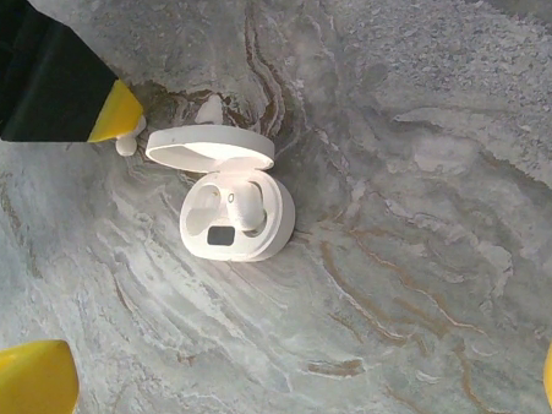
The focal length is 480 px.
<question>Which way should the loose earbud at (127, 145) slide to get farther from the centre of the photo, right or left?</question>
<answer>left</answer>
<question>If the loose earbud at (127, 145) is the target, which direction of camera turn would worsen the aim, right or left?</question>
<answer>right</answer>
